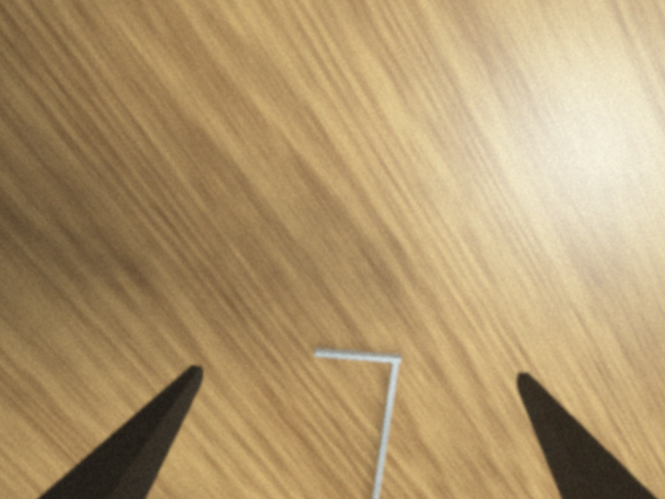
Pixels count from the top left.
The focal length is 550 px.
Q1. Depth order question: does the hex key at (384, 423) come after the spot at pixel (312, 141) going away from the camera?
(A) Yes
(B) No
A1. A

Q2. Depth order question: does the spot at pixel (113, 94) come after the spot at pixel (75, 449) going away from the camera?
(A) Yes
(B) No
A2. B

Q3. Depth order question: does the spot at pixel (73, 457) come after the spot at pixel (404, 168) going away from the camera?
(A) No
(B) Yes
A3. B

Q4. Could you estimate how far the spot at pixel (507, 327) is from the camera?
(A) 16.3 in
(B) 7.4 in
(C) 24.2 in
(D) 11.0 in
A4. B

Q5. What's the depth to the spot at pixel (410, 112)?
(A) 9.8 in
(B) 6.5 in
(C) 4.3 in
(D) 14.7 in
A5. B

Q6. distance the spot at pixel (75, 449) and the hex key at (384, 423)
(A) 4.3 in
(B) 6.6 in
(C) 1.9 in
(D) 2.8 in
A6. A

